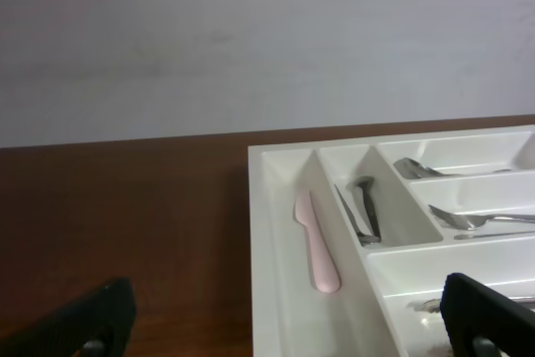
Q: so is the fork at pixel <466, 222> left of the tool tip or what
A: no
Q: The fork at pixel <466, 222>: how far in front of the fingers, along the direction the hand points? Roughly is fine. Spell it out.
A: twenty-four centimetres
